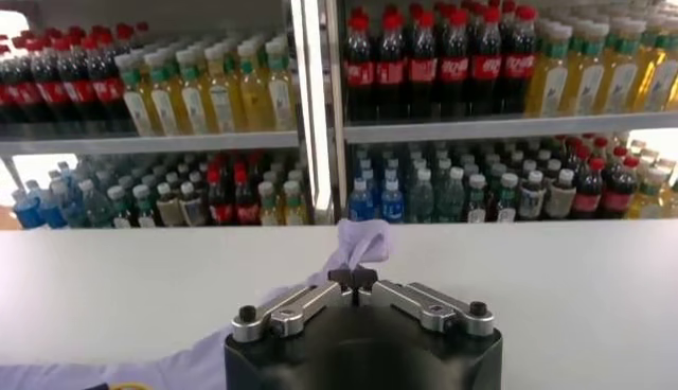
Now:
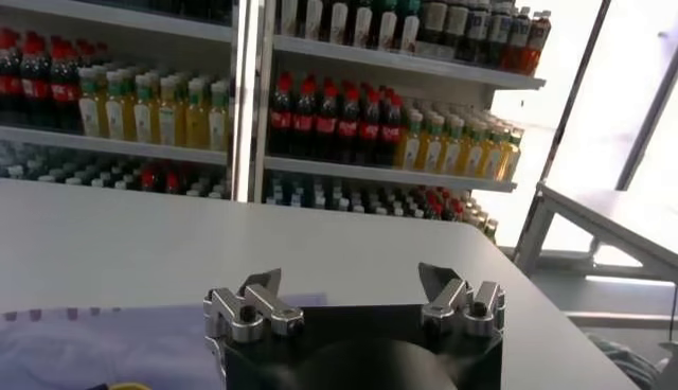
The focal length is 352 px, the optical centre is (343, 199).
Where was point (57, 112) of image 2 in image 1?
[107, 114]
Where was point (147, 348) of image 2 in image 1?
out of view
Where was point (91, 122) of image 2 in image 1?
[141, 119]
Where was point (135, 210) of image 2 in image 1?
[154, 273]
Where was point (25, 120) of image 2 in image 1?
[80, 129]
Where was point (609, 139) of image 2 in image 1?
out of view
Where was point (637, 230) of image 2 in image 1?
out of view
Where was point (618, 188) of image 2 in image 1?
out of view
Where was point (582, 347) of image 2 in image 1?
out of view
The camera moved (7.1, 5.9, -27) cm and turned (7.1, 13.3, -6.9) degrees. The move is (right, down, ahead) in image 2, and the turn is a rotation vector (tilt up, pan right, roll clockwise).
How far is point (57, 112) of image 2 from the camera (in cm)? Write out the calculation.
Same point in image 1: (107, 114)
Lens distortion: small
Corrected for the turn = (107, 114) rotated by (-7.1, -13.3, 6.9) degrees = (-13, 108)
Shift in x = -13 - 57 = -70 px
Pixels from centre = -13 - 343 = -356 px
Depth = (focal length * move right - pixels from centre * move ahead) / shift = (352 * 7.1 - (-356) * (-27)) / (-70) = (2499.2 - 9612) / (-70) = -7112.8 / (-70) = 101.6 cm
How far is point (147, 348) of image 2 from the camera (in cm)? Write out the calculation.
Same point in image 1: out of view, so can't triangulate
Estimated depth: about 29.9 cm
